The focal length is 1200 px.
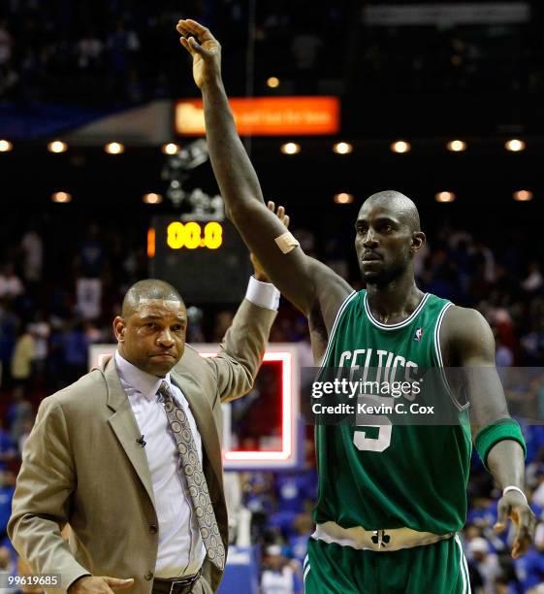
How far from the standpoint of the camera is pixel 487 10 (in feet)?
62.6

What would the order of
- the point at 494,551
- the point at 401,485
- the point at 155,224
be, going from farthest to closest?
the point at 494,551 > the point at 155,224 > the point at 401,485

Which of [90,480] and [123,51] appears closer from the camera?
[90,480]

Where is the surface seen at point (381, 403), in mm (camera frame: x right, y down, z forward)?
(358, 347, 3932)

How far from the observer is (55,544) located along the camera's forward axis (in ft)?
13.2

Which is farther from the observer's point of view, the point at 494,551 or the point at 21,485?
the point at 494,551

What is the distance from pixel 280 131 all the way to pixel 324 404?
1379 cm

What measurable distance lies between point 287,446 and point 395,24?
12.9m

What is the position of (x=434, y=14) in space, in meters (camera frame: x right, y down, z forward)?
(2.59, -4.49, 19.08)

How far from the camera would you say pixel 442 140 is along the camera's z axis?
1809 centimetres

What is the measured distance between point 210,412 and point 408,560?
44.4 inches

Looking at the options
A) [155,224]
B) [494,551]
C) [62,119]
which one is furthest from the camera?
[62,119]

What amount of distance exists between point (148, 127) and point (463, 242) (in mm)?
5700

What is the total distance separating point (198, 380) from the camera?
4.77 metres

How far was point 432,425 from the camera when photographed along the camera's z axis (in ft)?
12.6

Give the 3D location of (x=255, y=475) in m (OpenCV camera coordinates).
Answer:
(-0.18, 1.93, 13.06)

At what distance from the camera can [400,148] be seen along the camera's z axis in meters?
18.5

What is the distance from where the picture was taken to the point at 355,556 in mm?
3865

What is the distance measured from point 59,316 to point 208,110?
14801 millimetres

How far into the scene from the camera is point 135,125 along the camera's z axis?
688 inches

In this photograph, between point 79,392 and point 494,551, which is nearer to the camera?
point 79,392

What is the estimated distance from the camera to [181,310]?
173 inches

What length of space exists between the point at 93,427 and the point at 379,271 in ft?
3.89
